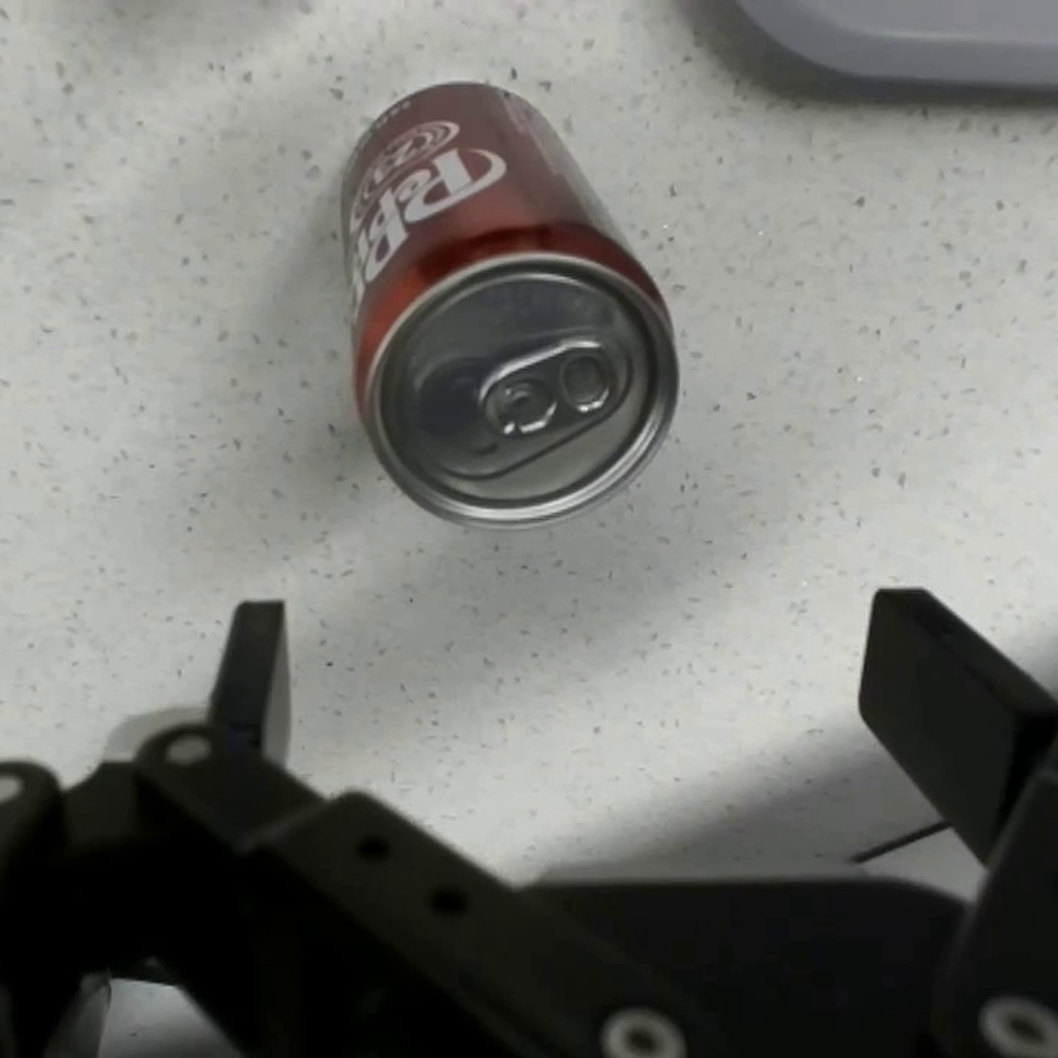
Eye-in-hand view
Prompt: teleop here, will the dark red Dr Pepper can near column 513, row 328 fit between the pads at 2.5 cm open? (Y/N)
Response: N

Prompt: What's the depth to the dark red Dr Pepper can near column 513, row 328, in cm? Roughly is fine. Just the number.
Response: 18

